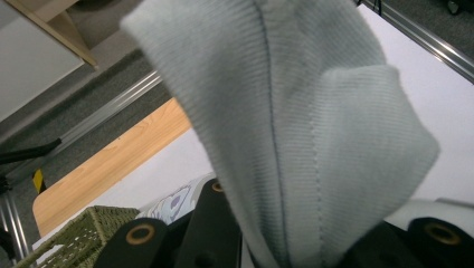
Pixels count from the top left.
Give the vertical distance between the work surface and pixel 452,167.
Its height is 0 mm.
